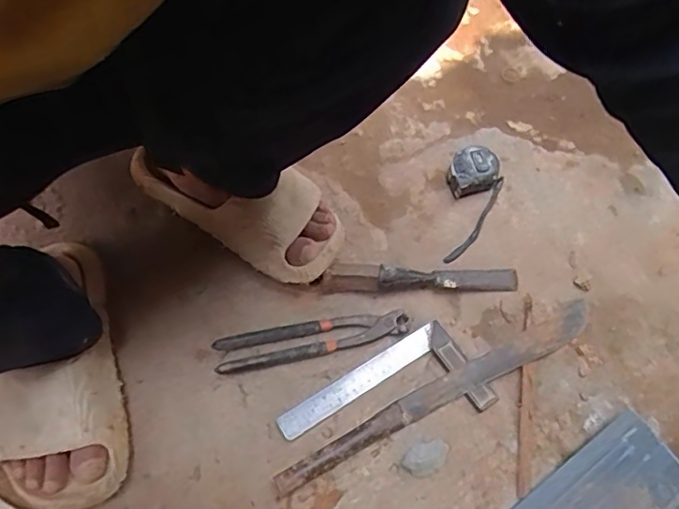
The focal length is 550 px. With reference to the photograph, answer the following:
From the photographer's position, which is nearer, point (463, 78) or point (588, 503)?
point (588, 503)

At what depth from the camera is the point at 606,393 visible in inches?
25.17

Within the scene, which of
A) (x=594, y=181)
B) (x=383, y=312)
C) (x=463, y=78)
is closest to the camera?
(x=383, y=312)

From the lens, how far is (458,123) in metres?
0.787

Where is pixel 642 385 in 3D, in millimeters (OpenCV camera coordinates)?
(356, 155, 647)

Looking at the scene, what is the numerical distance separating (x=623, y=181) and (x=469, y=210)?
0.704 feet

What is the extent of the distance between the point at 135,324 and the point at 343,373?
0.245 meters

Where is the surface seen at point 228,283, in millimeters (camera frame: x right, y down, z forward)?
(-132, 34, 652)

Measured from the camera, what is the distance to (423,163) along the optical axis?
0.758 m

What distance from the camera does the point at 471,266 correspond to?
69.0cm

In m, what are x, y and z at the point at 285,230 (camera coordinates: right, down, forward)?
(-0.063, -0.028, 0.638)

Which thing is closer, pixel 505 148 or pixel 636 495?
pixel 636 495

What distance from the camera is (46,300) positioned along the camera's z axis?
0.505 meters

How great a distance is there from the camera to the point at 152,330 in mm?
629

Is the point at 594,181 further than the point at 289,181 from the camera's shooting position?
Yes

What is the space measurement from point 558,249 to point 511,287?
8.7 centimetres

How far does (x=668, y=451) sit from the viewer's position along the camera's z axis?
59.7cm

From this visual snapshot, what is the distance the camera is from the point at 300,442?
0.580m

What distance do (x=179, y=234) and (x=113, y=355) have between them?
163mm

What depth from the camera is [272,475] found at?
56.7 centimetres

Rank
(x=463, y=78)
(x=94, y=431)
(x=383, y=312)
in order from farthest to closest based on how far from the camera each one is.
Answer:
(x=463, y=78), (x=383, y=312), (x=94, y=431)

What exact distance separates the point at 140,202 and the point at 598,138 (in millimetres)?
641

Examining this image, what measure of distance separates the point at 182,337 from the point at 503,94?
1.917ft
